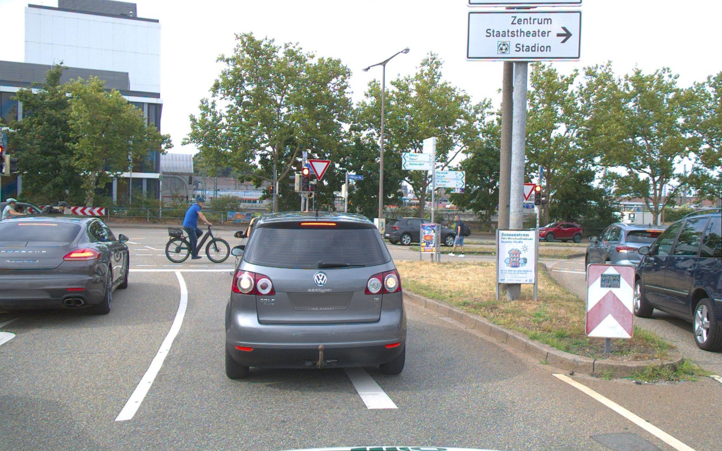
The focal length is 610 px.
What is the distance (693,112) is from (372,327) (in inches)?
2314

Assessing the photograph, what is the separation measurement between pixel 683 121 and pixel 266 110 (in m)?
37.4

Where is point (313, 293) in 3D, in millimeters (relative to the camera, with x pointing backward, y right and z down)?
(-5352, -467, 602)

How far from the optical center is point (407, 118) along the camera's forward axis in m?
48.6

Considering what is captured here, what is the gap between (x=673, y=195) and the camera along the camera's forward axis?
57.4m

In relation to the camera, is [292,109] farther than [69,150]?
Yes

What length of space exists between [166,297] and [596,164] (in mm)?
54109

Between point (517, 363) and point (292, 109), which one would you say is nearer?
point (517, 363)

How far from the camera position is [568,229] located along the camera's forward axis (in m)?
47.3

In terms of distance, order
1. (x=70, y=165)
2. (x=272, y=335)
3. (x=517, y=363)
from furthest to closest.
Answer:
1. (x=70, y=165)
2. (x=517, y=363)
3. (x=272, y=335)

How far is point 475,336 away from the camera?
26.4ft

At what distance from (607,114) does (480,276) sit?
129ft

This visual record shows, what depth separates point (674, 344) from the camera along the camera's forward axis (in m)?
7.80

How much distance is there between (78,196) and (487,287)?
3747 centimetres

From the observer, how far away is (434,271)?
616 inches

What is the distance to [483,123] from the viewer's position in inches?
1943

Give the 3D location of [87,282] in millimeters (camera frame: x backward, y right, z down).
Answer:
(-8261, -3807, 783)

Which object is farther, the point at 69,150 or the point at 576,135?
the point at 576,135

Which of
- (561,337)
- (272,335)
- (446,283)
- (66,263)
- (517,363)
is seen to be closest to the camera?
(272,335)

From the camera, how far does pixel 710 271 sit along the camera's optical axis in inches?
303

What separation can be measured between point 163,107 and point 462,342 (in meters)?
59.7

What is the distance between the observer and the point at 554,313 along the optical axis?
335 inches

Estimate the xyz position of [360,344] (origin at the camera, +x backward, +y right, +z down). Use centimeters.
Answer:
(-531, -5, 102)
